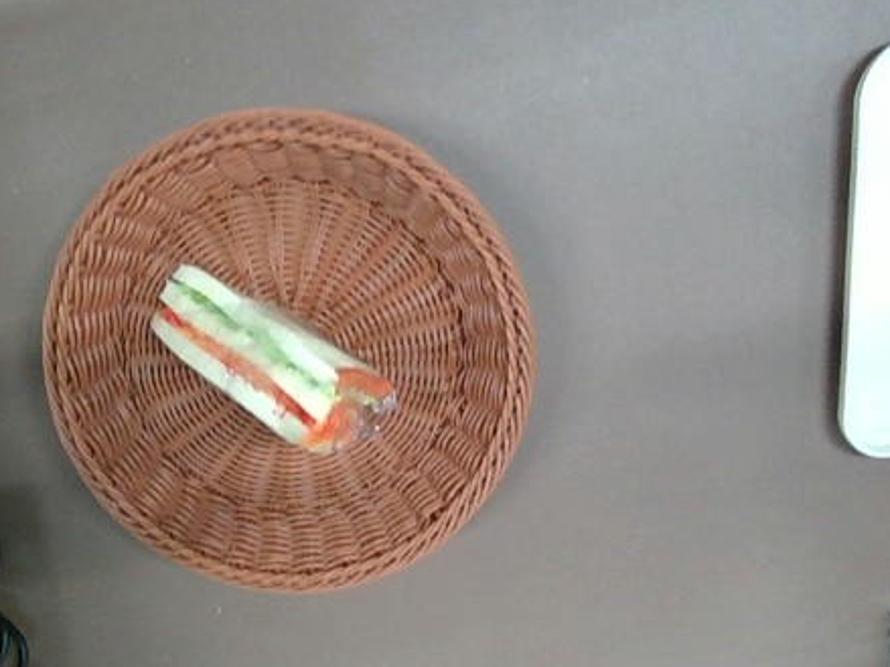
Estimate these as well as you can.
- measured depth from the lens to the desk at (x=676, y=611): 58.6 centimetres
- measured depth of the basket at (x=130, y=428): 51.7 centimetres
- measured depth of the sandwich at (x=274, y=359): 41.9 centimetres
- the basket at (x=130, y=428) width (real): 29.1 centimetres
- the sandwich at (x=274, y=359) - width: 5.4 centimetres
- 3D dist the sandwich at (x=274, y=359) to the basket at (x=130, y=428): 14.7 centimetres
